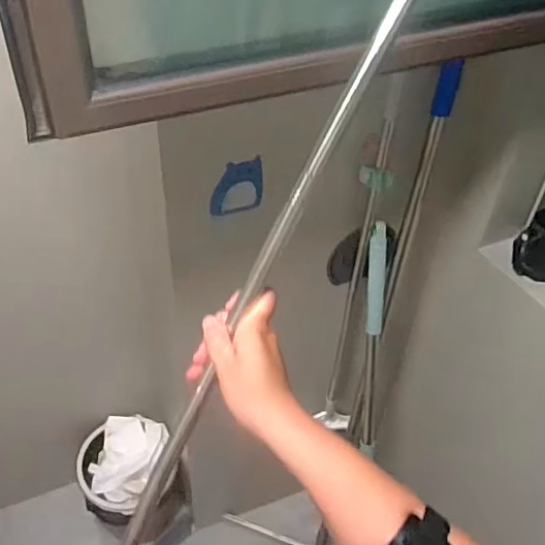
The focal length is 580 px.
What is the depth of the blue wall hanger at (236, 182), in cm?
87.9
